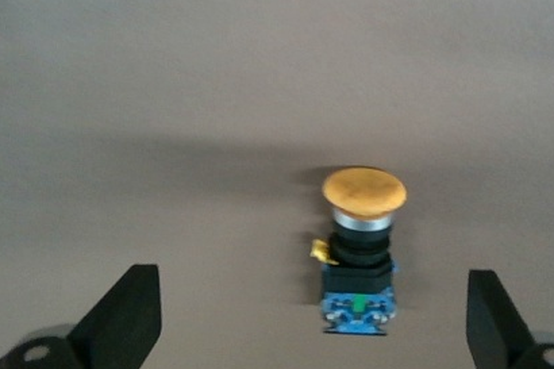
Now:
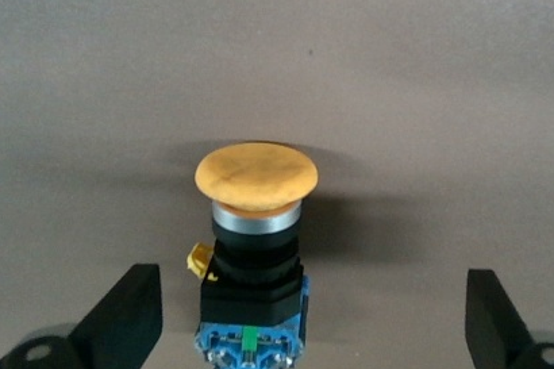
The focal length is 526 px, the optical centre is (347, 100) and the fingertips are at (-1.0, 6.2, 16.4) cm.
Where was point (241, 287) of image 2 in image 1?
[354, 268]
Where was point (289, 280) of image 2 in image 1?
[385, 262]
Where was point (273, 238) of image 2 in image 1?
[376, 234]
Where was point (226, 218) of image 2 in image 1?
[344, 219]
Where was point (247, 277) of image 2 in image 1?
[358, 261]
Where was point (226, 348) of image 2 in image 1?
[342, 310]
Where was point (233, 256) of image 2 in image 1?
[348, 246]
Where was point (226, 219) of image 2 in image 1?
[344, 220]
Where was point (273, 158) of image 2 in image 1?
[374, 179]
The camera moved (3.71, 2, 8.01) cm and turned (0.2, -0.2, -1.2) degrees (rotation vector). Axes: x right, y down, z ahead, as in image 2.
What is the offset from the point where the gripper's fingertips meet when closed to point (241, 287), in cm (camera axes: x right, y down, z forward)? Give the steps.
Match in image 1: (354, 268)
Lens distortion: small
With the camera's turn undone = (354, 268) rotated by (-0.2, 0.2, 1.2) degrees = (352, 270)
Shift in x = 352 − 241 = 111 px
Pixels from centre = 352 − 347 = 5 px
Depth = (focal length × move right − pixels from centre × move ahead) ÷ shift = (526 × 3.71 − 5 × 8.01) ÷ 111 = (1951.46 − 40.05) ÷ 111 = 1911.41 ÷ 111 = 17.2 cm
Right of the camera = (x − centre x) × depth ÷ focal length = (241 − 347) × 17.2 ÷ 526 = -3.5 cm
Down from the camera = (y − centre y) × depth ÷ focal length = (287 − 100) × 17.2 ÷ 526 = 6.1 cm
Offset = (right, down, depth) − fingertips = (-3.5, 6.1, 17.2) − (-1.0, 6.2, 16.4) = (-2.5, -0.1, 0.8) cm
Would closing now pinch that exact spot? maybe
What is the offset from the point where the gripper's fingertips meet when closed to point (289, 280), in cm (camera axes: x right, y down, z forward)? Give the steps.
Match in image 1: (385, 262)
Lens distortion: small
With the camera's turn undone = (385, 262) rotated by (-0.2, 0.2, 1.2) degrees = (383, 265)
Shift in x = 383 − 289 = 94 px
Pixels from centre = 383 − 347 = 36 px
Depth = (focal length × move right − pixels from centre × move ahead) ÷ shift = (526 × 3.71 − 36 × 8.01) ÷ 94 = (1951.46 − 288.36) ÷ 94 = 1663.1 ÷ 94 = 17.7 cm
Right of the camera = (x − centre x) × depth ÷ focal length = (289 − 347) × 17.7 ÷ 526 = -2.0 cm
Down from the camera = (y − centre y) × depth ÷ focal length = (280 − 100) × 17.7 ÷ 526 = 6.1 cm
Offset = (right, down, depth) − fingertips = (-2.0, 6.1, 17.7) − (-1.0, 6.2, 16.4) = (-1.0, -0.1, 1.3) cm
Would closing now pinch that exact spot? maybe
